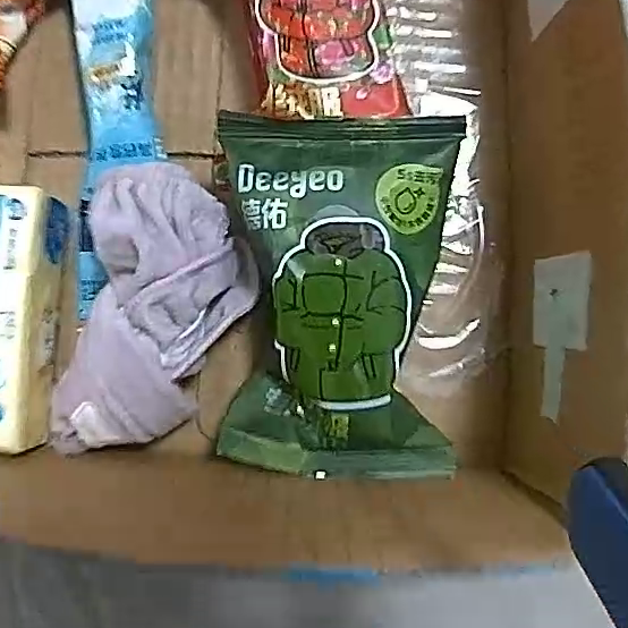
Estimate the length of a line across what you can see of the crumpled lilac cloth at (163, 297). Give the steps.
Actual size ≈ 9.4 cm
Edges: (136, 445), (187, 170)
Apparent size = sqrt((187 - 136)^2 + (445 - 170)^2) = 280 px
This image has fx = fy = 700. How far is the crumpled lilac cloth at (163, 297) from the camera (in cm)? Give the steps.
Distance from the camera = focal length * actual size / apparent size = 700 * 9.4 / 280 = 23.5 cm
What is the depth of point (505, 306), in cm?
25.8
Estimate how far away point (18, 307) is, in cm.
22.2
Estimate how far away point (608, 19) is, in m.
0.175
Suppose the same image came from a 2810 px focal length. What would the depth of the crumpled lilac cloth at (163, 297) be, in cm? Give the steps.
Distance from the camera = focal length * actual size / apparent size = 2810 * 9.4 / 280 = 94.3 cm
